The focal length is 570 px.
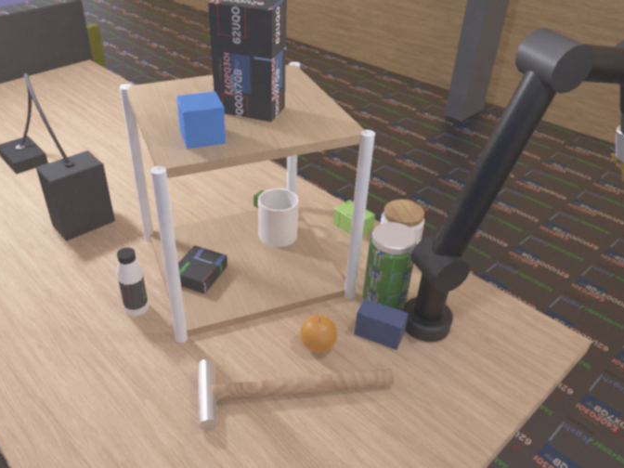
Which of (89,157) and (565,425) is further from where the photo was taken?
(565,425)

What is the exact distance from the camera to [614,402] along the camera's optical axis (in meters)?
1.703

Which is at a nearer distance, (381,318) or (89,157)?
(381,318)

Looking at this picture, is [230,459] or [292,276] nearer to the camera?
[230,459]

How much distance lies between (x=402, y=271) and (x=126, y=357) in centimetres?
47.9

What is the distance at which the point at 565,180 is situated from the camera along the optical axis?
8.777 feet

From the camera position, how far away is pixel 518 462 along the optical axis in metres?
1.531

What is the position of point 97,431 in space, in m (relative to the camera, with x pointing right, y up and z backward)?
(-0.310, -0.286, -0.813)

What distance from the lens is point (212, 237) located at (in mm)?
1163

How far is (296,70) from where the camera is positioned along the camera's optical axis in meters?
1.059

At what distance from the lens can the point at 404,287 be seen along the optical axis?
100.5 centimetres

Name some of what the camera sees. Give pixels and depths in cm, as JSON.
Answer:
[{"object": "bottle", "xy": [131, 282], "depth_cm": 95.1}, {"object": "box", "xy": [201, 268], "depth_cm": 104.0}, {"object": "block", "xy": [201, 119], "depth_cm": 79.1}]

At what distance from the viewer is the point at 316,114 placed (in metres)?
0.913

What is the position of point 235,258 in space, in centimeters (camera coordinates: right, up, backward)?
(-15.0, -4.8, -111.2)

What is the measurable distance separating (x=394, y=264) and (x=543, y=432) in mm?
951

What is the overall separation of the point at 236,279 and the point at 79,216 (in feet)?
1.202

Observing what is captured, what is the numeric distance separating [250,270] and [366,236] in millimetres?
272

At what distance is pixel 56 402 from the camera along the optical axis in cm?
84.7
